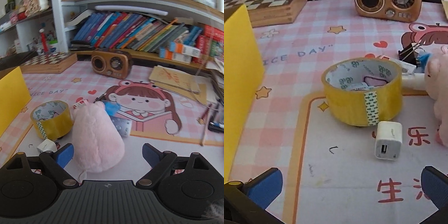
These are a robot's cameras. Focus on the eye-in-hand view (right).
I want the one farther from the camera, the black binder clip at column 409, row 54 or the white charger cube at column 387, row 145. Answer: The black binder clip.
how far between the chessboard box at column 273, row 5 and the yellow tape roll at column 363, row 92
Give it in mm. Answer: 346 millimeters.
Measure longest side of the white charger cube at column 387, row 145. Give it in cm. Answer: 3.9 centimeters.
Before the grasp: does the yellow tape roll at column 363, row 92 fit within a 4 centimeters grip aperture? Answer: Nope.
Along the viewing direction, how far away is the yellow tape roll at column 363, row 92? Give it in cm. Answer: 21.6 centimeters.
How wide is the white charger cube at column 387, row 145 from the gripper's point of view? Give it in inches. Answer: 1.0 inches.
